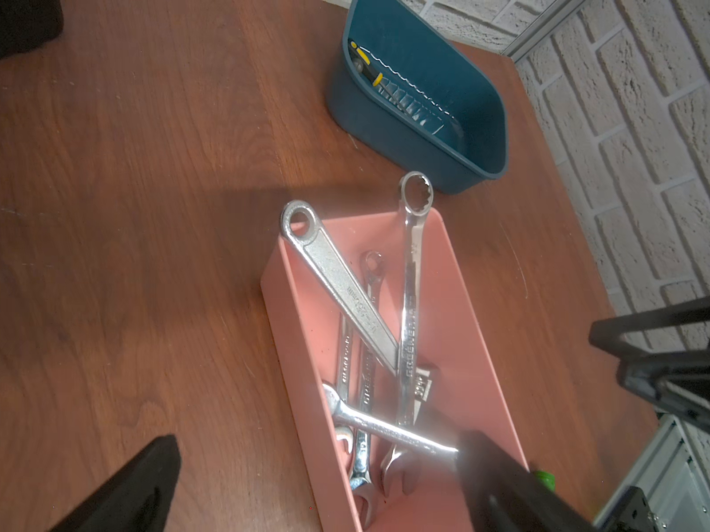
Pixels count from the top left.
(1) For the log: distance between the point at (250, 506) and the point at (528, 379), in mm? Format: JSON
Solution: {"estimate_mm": 377}
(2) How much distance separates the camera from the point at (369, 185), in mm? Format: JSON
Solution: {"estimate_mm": 365}
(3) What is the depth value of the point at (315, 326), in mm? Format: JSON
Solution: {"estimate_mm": 274}
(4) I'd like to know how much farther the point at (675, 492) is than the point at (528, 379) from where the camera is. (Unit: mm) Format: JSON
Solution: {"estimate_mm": 127}
